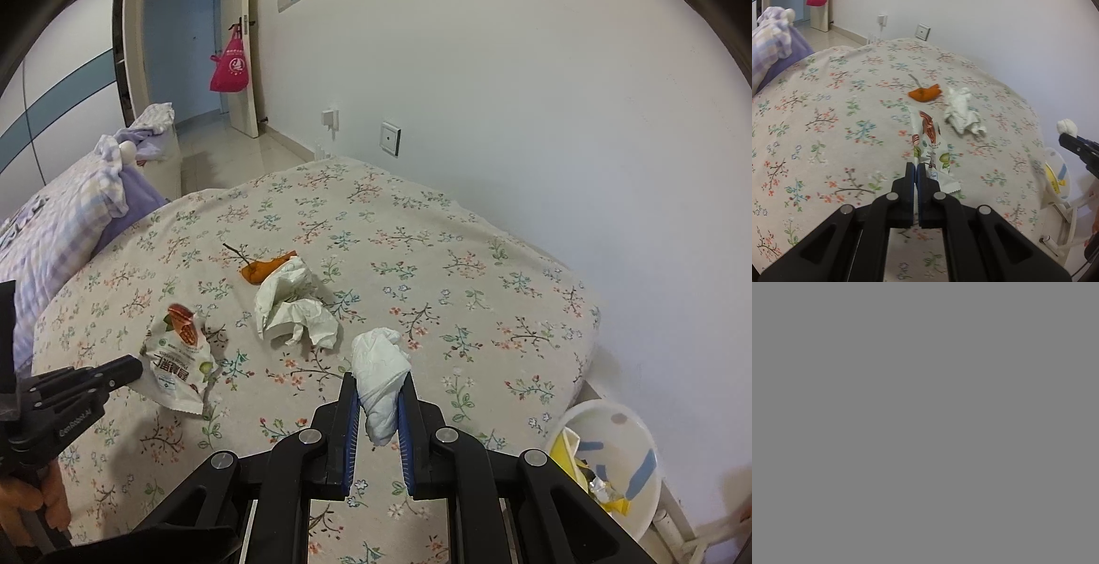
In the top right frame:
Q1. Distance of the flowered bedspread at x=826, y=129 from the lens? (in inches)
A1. 6.8 in

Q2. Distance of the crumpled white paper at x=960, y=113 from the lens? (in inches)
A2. 8.4 in

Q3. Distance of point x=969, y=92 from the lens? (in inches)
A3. 9.2 in

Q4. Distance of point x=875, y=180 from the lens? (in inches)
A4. 6.3 in

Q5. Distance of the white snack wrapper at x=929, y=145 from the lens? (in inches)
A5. 6.1 in

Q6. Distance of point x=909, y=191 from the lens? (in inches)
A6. 3.4 in

